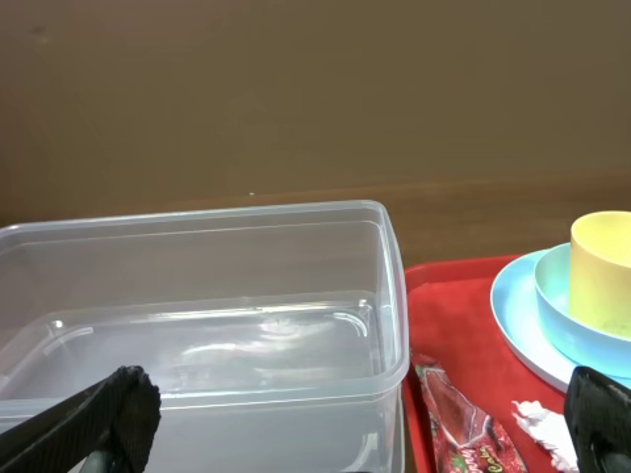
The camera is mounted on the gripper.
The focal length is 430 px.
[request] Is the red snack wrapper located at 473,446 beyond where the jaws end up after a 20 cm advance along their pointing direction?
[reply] No
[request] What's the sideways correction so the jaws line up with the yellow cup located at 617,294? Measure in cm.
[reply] 16.2 cm right
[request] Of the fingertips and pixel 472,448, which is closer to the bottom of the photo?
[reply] Pixel 472,448
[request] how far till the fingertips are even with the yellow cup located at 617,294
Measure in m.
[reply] Around 0.156 m
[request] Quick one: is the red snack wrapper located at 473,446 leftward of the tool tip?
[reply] No
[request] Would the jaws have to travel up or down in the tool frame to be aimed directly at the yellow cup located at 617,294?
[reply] Down
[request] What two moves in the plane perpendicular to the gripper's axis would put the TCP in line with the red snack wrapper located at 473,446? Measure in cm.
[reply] 6.9 cm right, 15.7 cm down
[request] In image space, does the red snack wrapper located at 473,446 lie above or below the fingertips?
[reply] Below
